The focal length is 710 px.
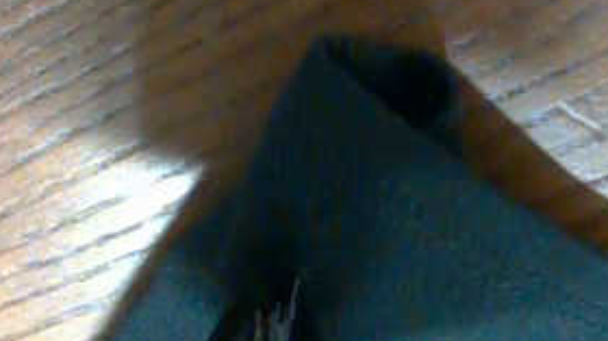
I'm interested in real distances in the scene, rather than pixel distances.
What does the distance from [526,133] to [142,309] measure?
0.211 ft

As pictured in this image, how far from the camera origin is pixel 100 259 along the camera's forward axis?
0.112 m

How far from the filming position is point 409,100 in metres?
0.095

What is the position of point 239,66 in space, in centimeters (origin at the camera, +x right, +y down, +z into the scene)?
(-0.9, -1.4, 9.5)

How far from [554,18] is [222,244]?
5.6 cm

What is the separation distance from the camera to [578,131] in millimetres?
95

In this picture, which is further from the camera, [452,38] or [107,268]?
[107,268]

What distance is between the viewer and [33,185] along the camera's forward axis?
107 mm

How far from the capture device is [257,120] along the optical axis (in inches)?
3.89

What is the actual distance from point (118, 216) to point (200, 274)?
0.051ft

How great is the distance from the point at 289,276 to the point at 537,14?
51mm

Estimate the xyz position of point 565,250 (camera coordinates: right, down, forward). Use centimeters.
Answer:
(3.6, 1.1, 10.1)

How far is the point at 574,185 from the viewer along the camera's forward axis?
9.9 cm

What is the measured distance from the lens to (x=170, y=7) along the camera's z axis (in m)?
0.092

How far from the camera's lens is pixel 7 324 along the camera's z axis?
12.0 cm

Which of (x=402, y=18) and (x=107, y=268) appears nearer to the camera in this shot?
(x=402, y=18)

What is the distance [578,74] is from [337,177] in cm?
3.4

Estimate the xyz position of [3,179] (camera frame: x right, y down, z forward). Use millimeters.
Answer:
(-46, 1, 107)

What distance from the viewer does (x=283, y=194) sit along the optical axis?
0.335ft

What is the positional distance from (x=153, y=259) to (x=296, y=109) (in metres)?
0.035
